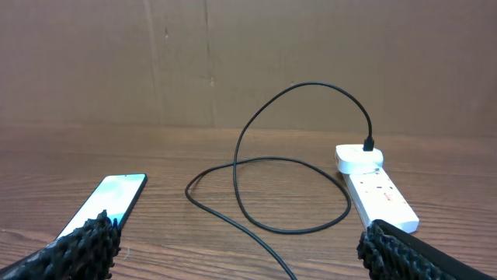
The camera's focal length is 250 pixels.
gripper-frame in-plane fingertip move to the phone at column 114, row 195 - 8.2 in to the left and 6.8 in down
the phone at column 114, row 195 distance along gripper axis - 9.8 in
